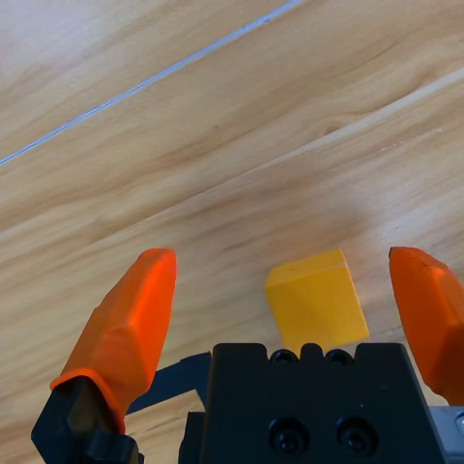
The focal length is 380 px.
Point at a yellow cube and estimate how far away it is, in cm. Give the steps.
Location: (313, 302)
Edges: (274, 317), (354, 291)
Size in pixels = √((354 − 274)² + (317 − 291)²) = 84 px
True size ≈ 3.9 cm
Depth = focal length × true size / size in pixels = 380 × 3.9 / 84 = 17.6 cm
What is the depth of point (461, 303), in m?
0.11
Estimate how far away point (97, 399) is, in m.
0.09
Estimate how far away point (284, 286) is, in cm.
17.5
